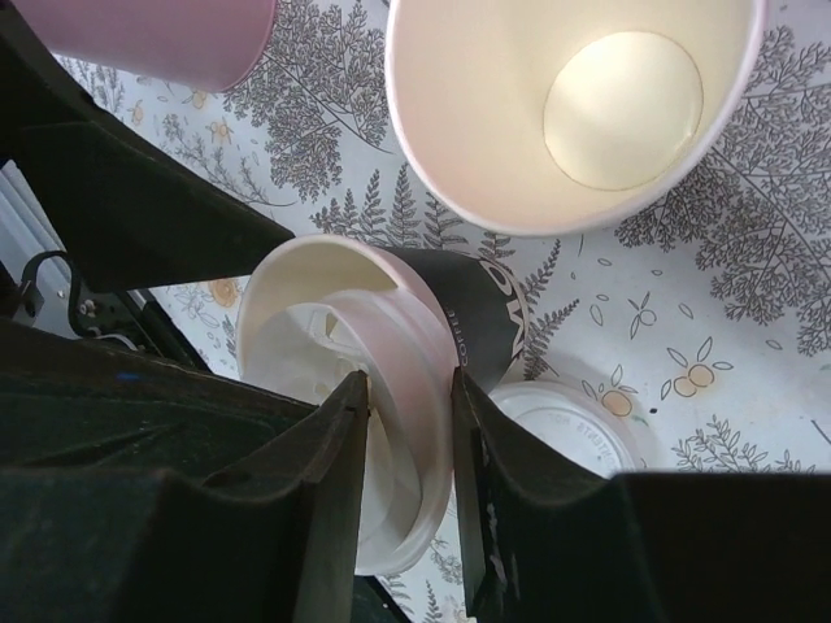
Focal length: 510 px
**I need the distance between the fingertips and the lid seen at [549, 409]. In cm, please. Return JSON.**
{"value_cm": 11.8}

